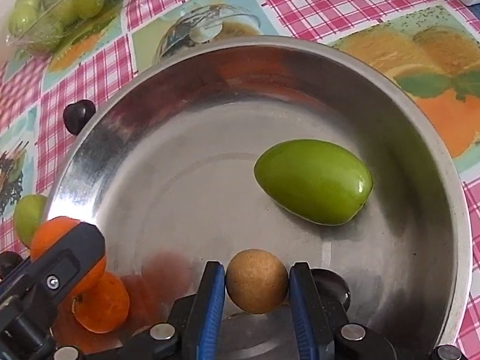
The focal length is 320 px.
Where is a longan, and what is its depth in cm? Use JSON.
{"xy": [256, 281], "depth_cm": 11.5}
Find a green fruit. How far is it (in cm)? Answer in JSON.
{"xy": [314, 182], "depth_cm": 13.4}
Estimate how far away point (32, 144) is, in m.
0.265
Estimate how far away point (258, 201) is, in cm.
17.2
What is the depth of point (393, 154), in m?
0.142
